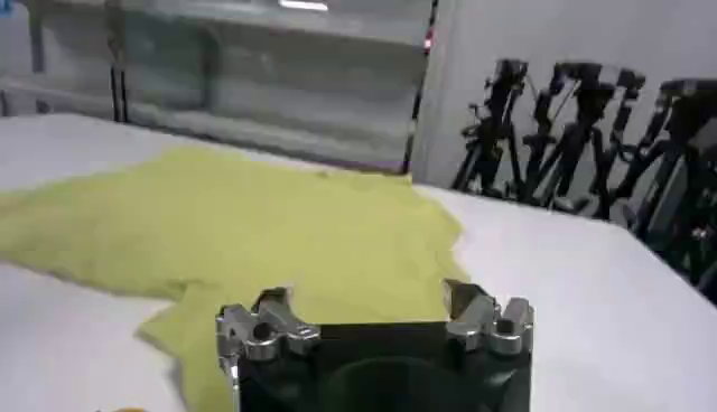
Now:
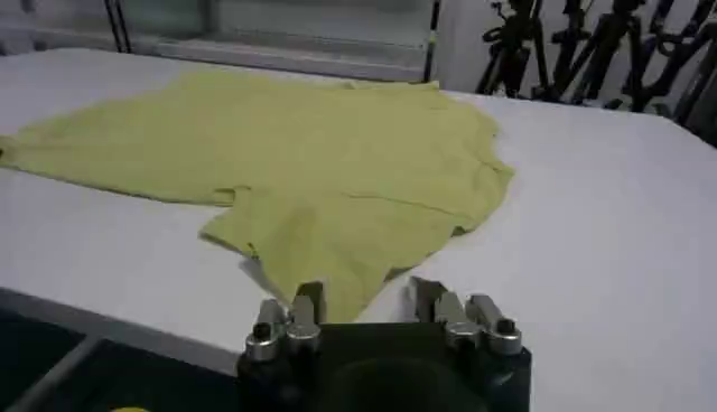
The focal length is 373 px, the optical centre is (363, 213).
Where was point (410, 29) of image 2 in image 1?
[392, 118]
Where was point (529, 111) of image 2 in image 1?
[495, 213]
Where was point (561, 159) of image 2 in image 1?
[519, 268]
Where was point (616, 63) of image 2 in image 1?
[582, 166]
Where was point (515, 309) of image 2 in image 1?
out of view
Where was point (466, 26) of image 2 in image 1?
[447, 120]
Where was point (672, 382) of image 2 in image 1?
out of view
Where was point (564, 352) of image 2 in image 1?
out of view
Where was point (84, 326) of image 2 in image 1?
out of view
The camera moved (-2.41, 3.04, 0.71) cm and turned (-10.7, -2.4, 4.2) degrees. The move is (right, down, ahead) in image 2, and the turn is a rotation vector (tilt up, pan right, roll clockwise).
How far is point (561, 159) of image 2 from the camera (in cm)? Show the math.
In image 1: (519, 268)
Lens distortion: small
With the camera's turn undone = (519, 268) rotated by (10.7, 2.4, -4.2) degrees = (538, 186)
Parallax in y = 186 − 159 = 27 px
Pixels from centre = 186 − 213 = -27 px
Depth = (focal length × move down − pixels from centre × move ahead) / parallax = (373 × 3.04 − (-27) × 0.71) / 27 = (1133.92 − (-19.17)) / 27 = 1153.09 / 27 = 42.7 cm
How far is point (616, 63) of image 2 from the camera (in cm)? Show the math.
In image 1: (582, 166)
Lens distortion: small
With the camera's turn undone = (582, 166) rotated by (10.7, 2.4, -4.2) degrees = (608, 72)
Parallax in y = 72 − 63 = 9 px, too small to triangulate
Estimated depth ≈ 114.1 cm
